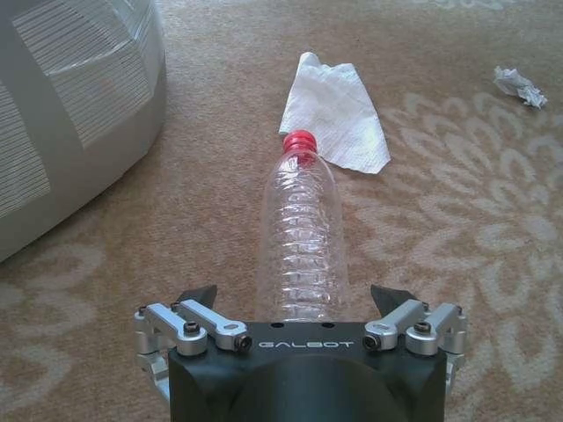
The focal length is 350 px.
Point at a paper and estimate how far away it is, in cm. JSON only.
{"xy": [329, 105], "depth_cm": 40.8}
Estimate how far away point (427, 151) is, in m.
0.384
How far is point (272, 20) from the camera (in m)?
0.600
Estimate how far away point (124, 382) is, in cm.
22.5
